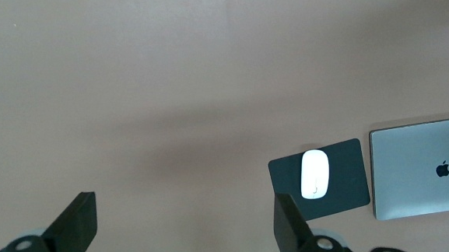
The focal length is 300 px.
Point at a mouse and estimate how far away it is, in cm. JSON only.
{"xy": [315, 159], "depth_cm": 64.3}
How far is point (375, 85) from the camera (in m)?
0.635
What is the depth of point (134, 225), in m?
0.664
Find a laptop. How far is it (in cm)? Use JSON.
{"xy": [410, 154], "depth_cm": 65.6}
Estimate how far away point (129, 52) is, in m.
0.606
